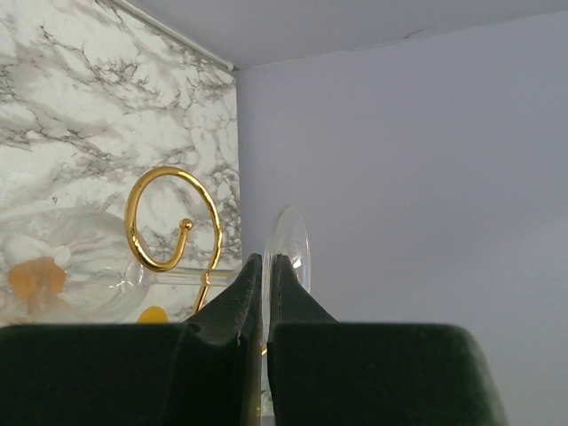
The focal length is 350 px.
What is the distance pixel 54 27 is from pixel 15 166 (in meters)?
0.185

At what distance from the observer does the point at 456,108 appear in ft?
2.234

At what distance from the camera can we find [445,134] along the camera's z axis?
2.272 ft

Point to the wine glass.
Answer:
(292,242)

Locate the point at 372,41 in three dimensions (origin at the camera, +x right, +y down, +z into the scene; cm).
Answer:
(17.8, -36.8, 72.1)

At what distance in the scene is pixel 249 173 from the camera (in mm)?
869

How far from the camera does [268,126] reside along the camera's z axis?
2.785 feet

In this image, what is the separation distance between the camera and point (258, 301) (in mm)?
95

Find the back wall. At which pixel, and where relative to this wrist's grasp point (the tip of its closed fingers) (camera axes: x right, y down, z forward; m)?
(399, 177), offset (0.245, -0.102, 0.584)

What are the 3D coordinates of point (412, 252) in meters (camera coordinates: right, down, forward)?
(0.264, 0.074, 0.731)

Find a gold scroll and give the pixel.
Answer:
(186, 226)

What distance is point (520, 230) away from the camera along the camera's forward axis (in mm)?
648

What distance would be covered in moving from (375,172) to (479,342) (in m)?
0.402

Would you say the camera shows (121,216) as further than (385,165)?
No

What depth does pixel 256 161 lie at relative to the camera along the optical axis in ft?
2.841

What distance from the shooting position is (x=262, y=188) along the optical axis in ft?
2.837

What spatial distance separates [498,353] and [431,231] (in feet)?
0.885

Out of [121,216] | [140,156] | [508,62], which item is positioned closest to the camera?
[121,216]

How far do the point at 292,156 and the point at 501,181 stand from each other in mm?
439

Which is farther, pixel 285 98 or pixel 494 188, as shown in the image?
pixel 285 98
